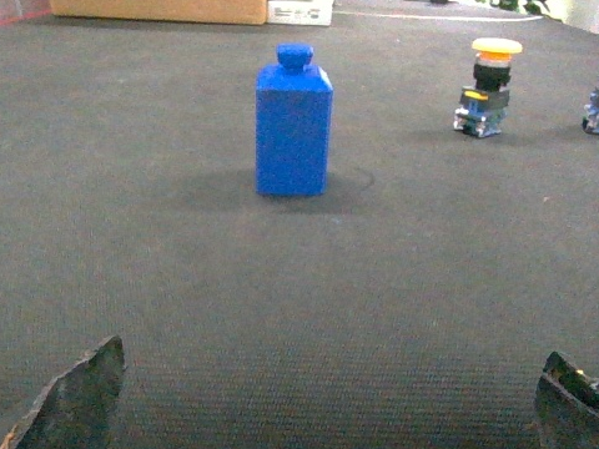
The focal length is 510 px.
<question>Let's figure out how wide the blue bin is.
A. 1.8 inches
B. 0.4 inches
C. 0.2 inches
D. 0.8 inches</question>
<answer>A</answer>
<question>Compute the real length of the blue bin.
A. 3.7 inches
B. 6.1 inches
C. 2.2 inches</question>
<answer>A</answer>
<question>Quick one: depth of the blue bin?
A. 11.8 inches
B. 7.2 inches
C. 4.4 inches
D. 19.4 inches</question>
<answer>A</answer>
